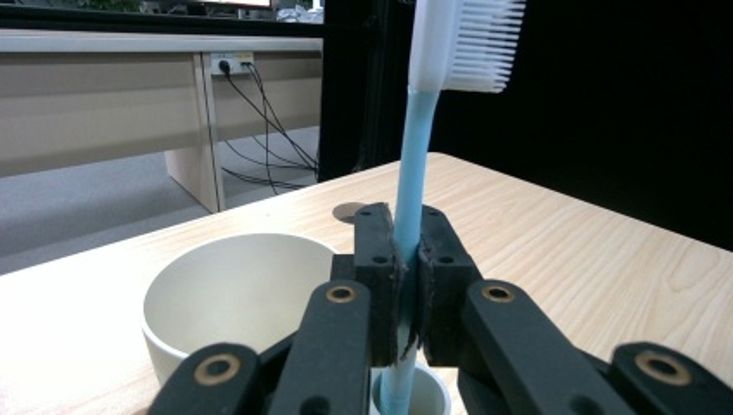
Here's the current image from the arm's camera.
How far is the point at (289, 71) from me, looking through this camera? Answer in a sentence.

The camera's distance to the point at (289, 71) comes out to 1.45 m.

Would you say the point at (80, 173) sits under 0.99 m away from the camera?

No

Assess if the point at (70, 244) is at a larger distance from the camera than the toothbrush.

Yes

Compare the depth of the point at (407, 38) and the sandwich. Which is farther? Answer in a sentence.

This image doesn't seem to have a sandwich in it.

